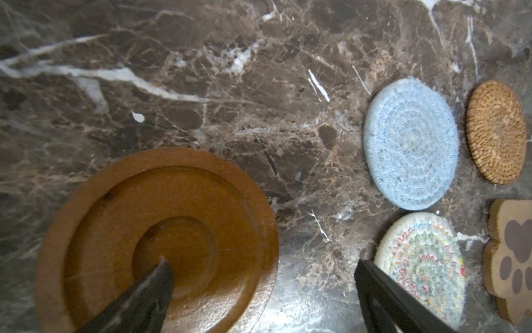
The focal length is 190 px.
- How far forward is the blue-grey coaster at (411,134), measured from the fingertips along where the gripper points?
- Depth-wise, along the approach, the blue-grey coaster at (411,134) lies in front of the fingers by 0.089 m.
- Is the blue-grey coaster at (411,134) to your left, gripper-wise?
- no
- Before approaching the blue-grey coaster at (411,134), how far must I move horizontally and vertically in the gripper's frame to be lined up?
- The in-plane displacement from the gripper axis to the blue-grey coaster at (411,134) amounts to 0.125 m to the right and 0.039 m up.
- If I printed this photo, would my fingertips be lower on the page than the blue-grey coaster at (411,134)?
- Yes.
